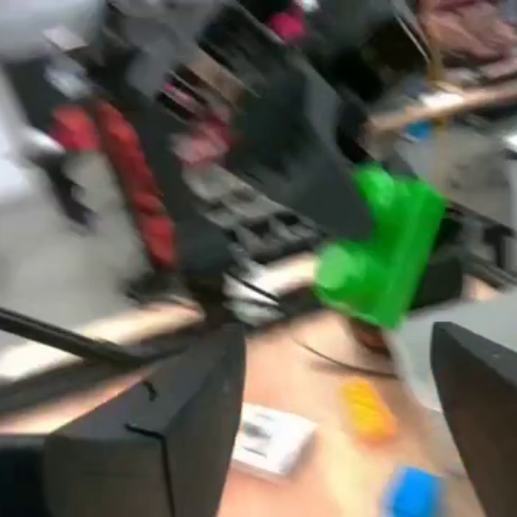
<question>Determine whether the blue plastic block near 415,490 is positioned to the right of the gripper in the frame. (yes/no)</question>
<answer>Yes</answer>
<question>Would a 5 inches advance of the TCP along its approach vector fall short of the blue plastic block near 415,490? (yes/no)</question>
<answer>Yes</answer>
<question>I want to point straight at the blue plastic block near 415,490. In my camera view, up or down? Use a full sentence.</question>
<answer>Pointing the TCP at the blue plastic block near 415,490 means moving it in the image down.</answer>
